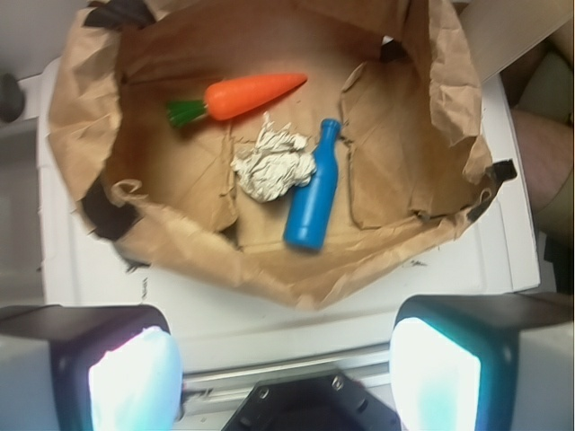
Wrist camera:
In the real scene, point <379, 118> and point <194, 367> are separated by 27 centimetres, point to point.
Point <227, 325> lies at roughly 25 centimetres from the camera.
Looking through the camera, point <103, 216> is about 13 centimetres away.
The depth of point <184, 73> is 26 centimetres.
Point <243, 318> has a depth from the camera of 25 centimetres.
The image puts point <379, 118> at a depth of 27 centimetres.
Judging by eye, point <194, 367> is 24 centimetres from the camera.
